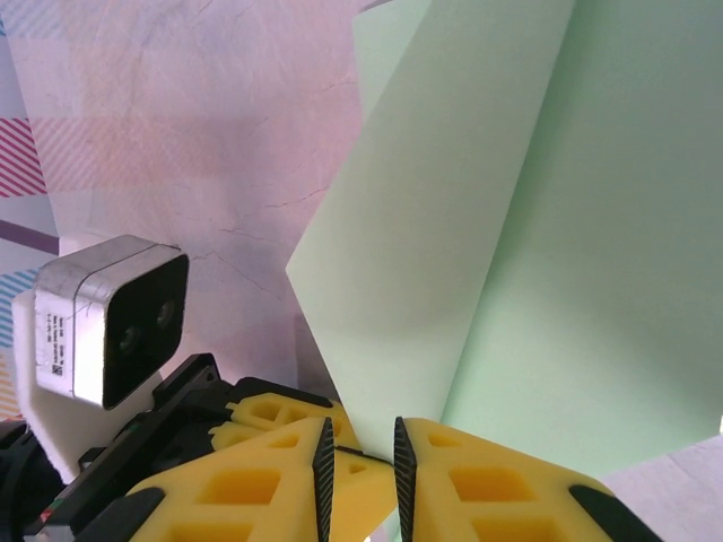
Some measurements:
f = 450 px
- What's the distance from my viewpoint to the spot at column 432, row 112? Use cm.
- 11.5cm
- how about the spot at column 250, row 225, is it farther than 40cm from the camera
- Nope
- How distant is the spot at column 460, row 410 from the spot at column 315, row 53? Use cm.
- 12.9cm
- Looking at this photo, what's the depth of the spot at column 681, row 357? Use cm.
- 9.6cm
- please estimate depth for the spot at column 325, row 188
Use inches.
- 6.4in
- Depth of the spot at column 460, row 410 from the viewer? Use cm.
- 14.3cm
